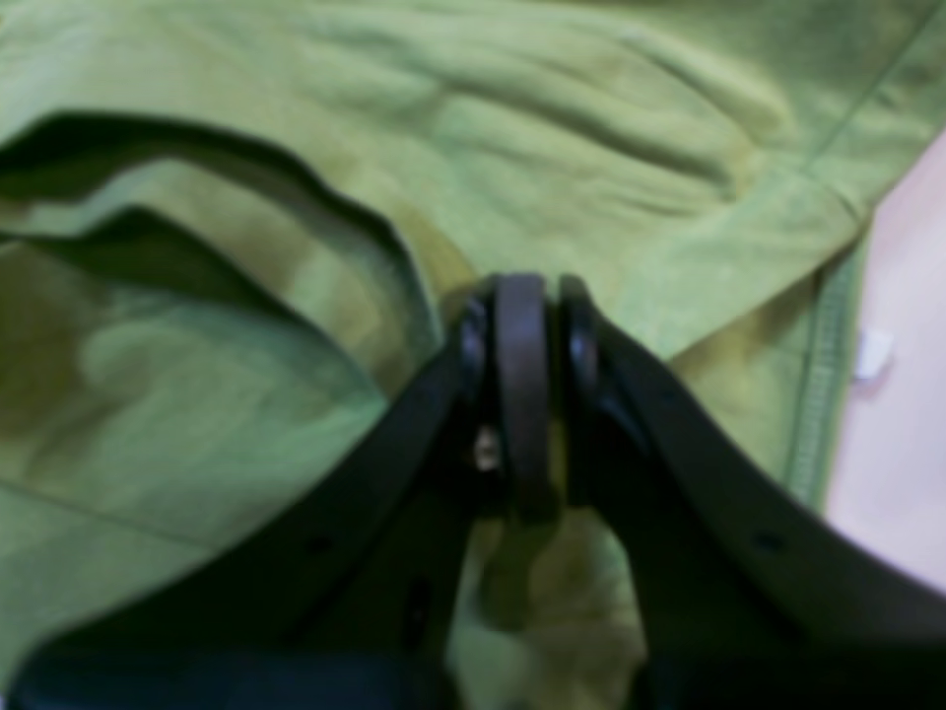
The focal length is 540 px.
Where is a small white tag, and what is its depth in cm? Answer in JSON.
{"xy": [873, 338], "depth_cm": 13.1}
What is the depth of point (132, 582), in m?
0.111
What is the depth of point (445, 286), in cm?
11.1
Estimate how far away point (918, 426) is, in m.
0.135
